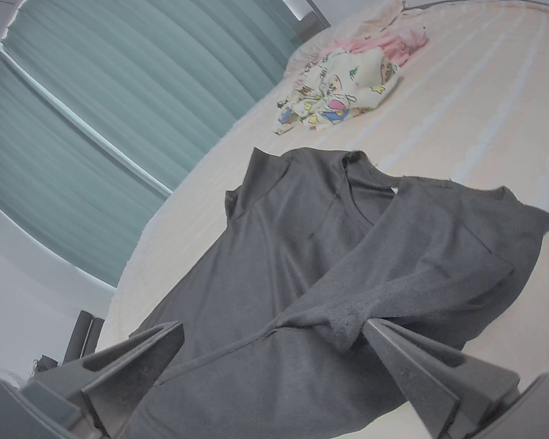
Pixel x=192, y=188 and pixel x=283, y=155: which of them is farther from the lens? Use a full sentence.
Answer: Between pixel x=192, y=188 and pixel x=283, y=155, the more distant from the lens is pixel x=192, y=188.
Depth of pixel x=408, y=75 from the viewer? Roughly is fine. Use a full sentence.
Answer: The camera sees pixel x=408, y=75 at a depth of 271mm.
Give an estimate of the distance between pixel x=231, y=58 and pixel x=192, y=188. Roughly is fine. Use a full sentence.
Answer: As the crow flies, pixel x=231, y=58 to pixel x=192, y=188 is 1138mm.
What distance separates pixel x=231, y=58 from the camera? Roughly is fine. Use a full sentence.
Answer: Pixel x=231, y=58 appears at a camera distance of 1214mm.
